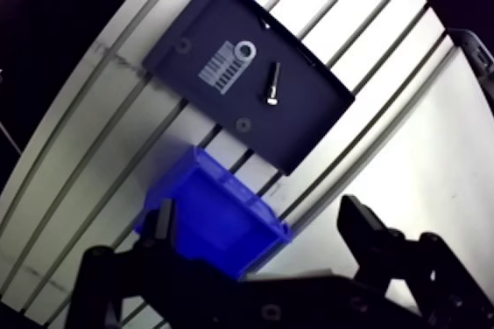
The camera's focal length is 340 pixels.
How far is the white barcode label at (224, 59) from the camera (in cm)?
37.1
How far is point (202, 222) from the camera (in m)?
0.438
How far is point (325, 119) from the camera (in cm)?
38.4
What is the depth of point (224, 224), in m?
0.440
